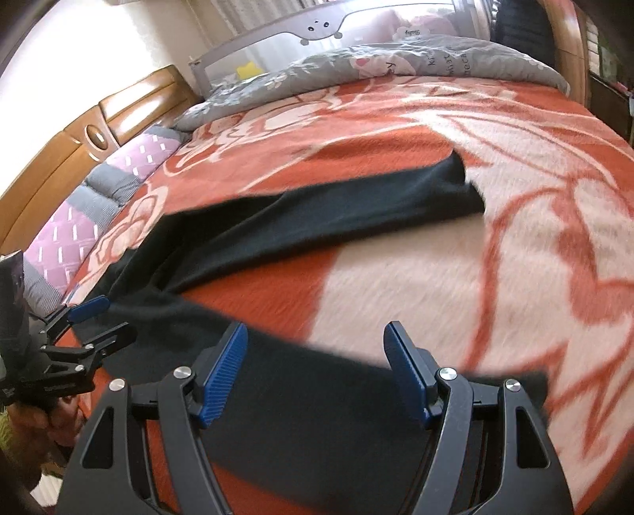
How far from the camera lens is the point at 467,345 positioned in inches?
5.54

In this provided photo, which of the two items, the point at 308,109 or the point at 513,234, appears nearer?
the point at 513,234

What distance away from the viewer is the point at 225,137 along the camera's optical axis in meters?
0.746

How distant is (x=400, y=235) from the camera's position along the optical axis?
0.737 feet

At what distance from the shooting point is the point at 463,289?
16.8 centimetres

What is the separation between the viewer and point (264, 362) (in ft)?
0.588

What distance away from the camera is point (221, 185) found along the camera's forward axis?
46.2cm

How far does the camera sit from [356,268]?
0.718 ft

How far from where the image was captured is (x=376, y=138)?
1.202 ft

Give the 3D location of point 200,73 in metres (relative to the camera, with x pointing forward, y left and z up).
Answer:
(1.252, 0.843, 1.395)

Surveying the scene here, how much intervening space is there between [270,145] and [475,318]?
1.715ft

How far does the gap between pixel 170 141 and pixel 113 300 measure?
1.072 meters

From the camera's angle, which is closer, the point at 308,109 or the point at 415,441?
the point at 415,441

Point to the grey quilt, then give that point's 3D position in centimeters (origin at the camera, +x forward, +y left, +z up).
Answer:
(396, 67), at (60.2, -28.0, 66.0)

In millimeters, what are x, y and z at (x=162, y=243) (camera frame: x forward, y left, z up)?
(325, 234, 29)

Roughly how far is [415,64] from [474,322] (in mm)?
855

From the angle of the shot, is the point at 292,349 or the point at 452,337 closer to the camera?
the point at 452,337

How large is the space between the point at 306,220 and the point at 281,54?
1557 millimetres
